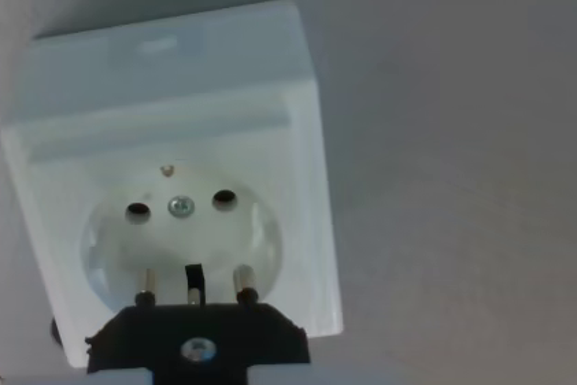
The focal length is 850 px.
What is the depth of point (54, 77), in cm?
17.2
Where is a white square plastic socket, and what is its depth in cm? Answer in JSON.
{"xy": [139, 117], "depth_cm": 15.4}
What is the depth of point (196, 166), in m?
0.17
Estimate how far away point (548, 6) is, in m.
0.19
